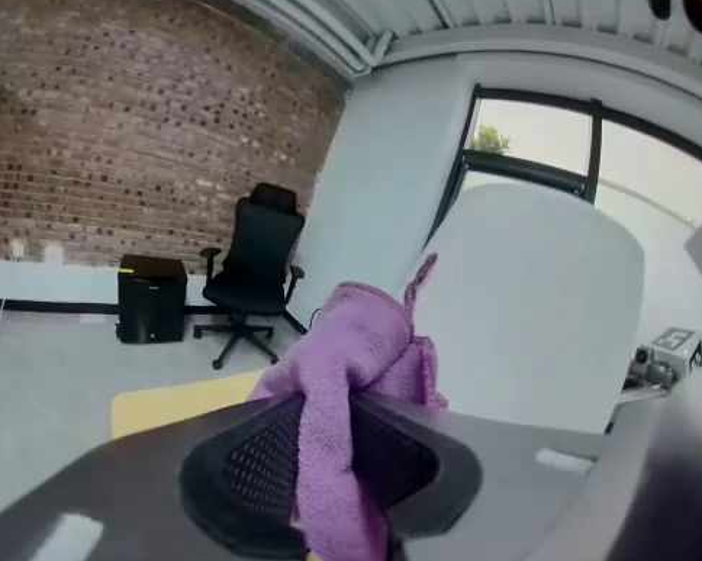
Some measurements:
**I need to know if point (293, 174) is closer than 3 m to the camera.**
Yep

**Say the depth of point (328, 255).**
Close to 1.88 m.

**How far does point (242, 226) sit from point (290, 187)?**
It's about 0.67 m.

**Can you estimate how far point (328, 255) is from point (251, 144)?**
Estimated: 1.11 m.

